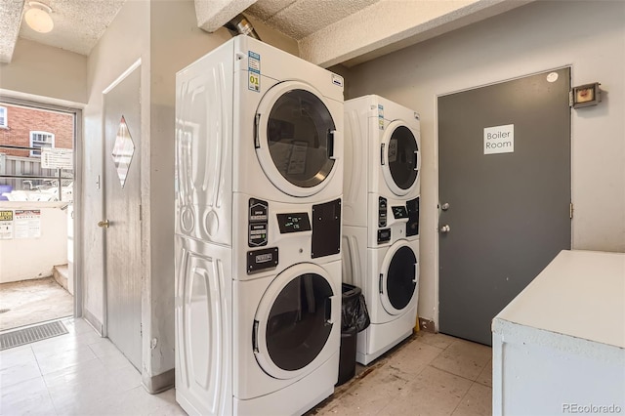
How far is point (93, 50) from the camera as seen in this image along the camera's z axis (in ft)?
9.33

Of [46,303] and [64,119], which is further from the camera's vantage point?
[64,119]

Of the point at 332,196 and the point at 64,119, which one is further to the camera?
the point at 64,119

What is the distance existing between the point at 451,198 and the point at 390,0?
1.62 m

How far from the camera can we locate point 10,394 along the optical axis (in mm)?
1929

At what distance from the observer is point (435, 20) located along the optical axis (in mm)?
1931

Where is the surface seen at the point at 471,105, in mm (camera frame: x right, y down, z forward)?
(1319, -848, 2617)

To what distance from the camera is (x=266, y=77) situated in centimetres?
144

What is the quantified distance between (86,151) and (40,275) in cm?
270

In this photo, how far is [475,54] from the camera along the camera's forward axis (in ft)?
8.46

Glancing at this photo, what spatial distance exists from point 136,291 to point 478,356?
2.56 meters

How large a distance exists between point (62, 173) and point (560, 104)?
18.5ft

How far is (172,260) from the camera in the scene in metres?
2.01

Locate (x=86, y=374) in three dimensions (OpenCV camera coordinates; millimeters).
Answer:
(-1536, 1132, 2141)

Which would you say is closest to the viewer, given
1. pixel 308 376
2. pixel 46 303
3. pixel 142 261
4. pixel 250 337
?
pixel 250 337

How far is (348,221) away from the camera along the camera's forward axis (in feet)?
7.79

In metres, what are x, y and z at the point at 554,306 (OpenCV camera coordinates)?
(0.73, 0.29, 0.95)

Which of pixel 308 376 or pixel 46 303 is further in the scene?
pixel 46 303

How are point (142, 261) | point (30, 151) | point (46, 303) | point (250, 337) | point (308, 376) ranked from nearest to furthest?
point (250, 337)
point (308, 376)
point (142, 261)
point (46, 303)
point (30, 151)

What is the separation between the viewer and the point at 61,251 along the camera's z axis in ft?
15.3

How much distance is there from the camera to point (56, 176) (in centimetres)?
434

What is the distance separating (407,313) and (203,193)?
76.5 inches

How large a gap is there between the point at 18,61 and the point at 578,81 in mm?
4266
